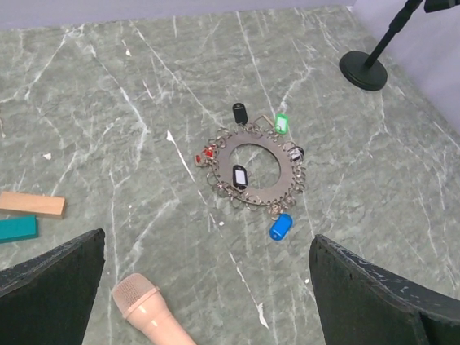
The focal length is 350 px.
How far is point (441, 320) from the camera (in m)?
0.06
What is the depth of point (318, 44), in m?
0.78
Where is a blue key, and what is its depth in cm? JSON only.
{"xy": [282, 224], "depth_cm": 51.7}
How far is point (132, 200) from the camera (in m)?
0.48
